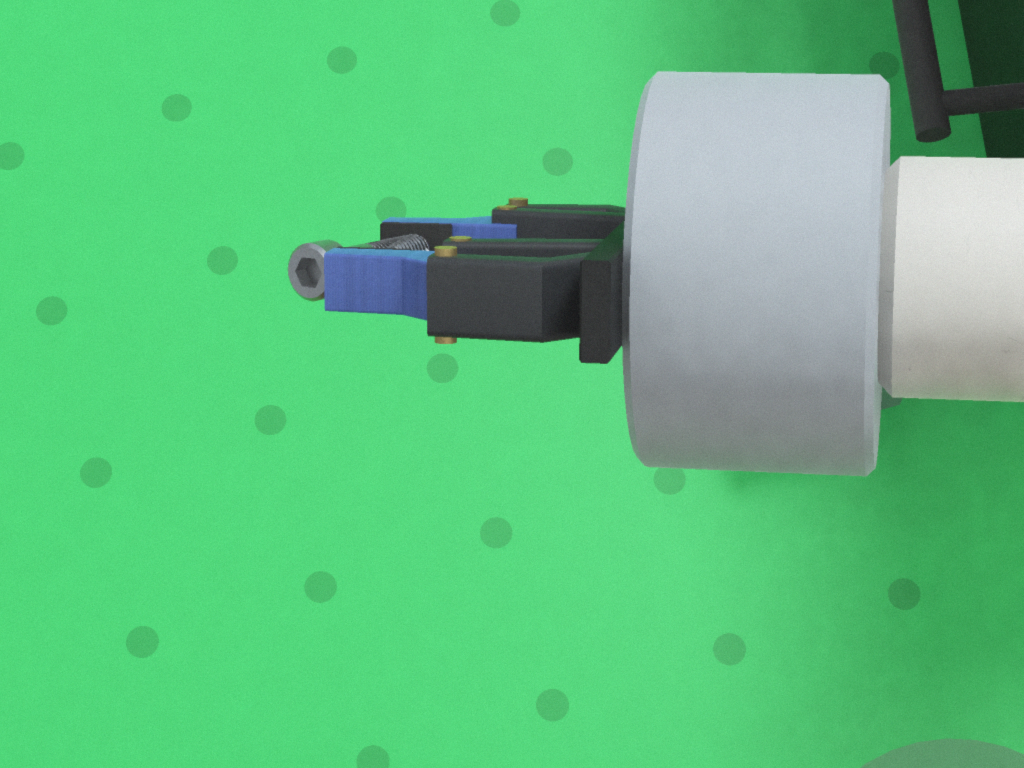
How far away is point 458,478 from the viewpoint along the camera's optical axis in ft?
2.592

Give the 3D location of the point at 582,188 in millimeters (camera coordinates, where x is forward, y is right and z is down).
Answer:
(822, 23, -65)

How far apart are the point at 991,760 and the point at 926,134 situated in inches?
7.41

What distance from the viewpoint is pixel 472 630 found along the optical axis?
2.539 feet

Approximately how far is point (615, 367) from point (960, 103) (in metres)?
0.140

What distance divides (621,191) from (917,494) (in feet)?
0.459

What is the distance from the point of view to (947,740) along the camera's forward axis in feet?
2.340

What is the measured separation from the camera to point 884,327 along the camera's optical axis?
49.7 cm

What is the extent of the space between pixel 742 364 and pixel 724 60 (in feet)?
1.207

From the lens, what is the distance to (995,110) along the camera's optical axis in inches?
29.67

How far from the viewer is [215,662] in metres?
0.771

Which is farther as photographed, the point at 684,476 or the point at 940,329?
the point at 684,476

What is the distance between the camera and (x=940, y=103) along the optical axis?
74.9 cm

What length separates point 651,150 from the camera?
0.490m

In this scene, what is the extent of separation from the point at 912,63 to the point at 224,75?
234mm

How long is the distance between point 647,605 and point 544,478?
0.173 ft

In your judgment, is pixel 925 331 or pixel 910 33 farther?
pixel 910 33

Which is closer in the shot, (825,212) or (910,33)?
(825,212)

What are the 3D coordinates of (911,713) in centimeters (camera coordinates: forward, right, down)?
(76.4, 12.3, 10.2)

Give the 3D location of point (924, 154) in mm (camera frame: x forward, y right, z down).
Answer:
(825, 138, -77)

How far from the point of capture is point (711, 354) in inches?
19.12
